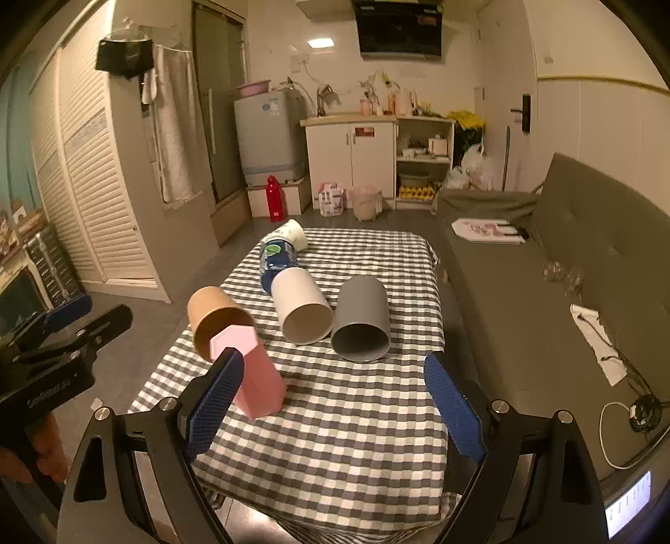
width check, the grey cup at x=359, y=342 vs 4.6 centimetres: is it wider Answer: Yes.
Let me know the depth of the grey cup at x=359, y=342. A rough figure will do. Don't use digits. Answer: Thirty-three centimetres.
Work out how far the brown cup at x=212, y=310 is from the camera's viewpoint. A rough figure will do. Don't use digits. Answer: Twenty-eight centimetres.
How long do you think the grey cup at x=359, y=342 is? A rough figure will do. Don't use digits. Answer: Eleven centimetres.
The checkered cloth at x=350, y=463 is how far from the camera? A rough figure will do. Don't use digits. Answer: Twenty centimetres.
